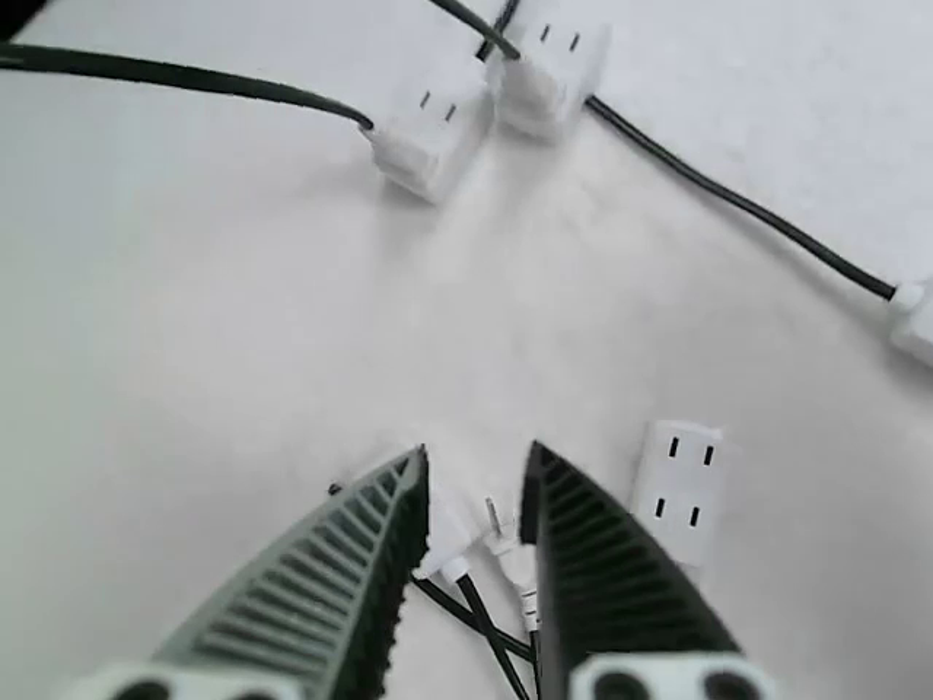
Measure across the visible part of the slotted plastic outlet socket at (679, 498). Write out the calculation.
Actual span ~ 3.1 cm
Endpoints: (632, 486), (721, 510)
Span in pixels = sqrt((721 - 632)**2 + (510 - 486)**2) = 92 px
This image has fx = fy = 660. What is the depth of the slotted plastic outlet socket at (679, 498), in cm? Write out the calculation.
Distance = focal length * actual span / span in pixels = 660 * 3.1 / 92 = 22.2 cm
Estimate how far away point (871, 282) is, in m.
0.21
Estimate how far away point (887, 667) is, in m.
0.22
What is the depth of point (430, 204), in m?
0.24
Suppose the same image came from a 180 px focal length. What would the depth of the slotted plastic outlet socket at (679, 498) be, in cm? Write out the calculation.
Distance = focal length * actual span / span in pixels = 180 * 3.1 / 92 = 6.1 cm
